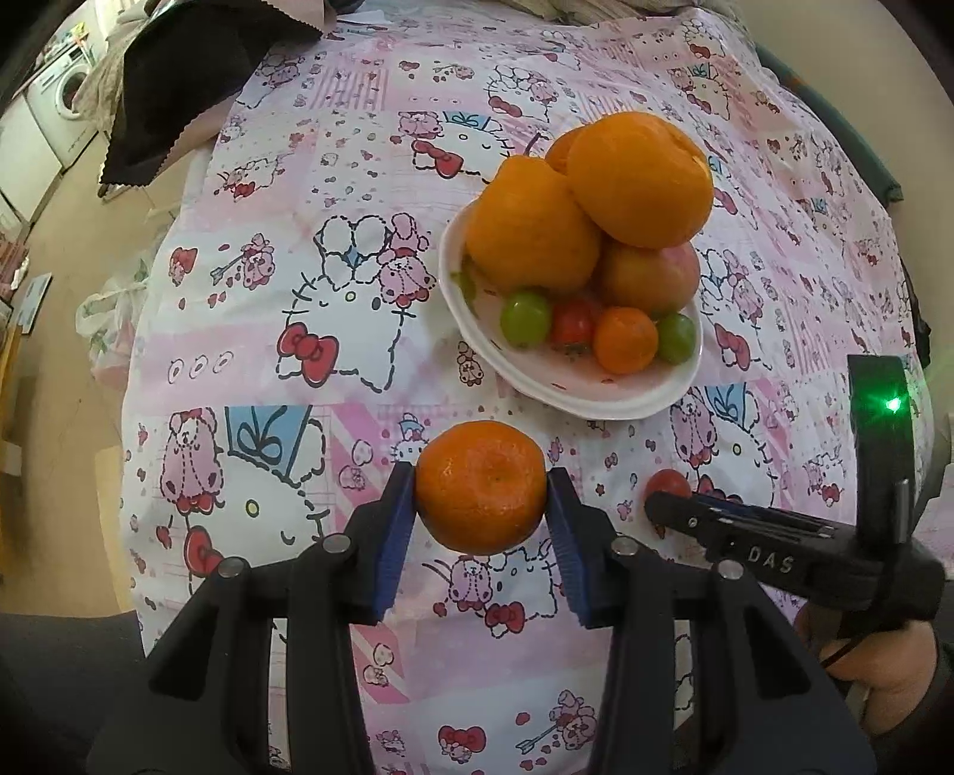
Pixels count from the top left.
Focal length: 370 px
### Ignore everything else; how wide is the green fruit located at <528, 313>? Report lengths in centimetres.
roughly 3.0 cm

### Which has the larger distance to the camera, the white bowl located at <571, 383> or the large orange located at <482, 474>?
The white bowl.

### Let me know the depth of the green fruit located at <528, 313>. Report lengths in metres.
Its depth is about 0.212 m.

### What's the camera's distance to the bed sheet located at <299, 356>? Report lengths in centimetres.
It's about 19.3 cm away.

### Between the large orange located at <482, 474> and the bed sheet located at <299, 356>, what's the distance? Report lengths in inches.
Around 5.5 in.

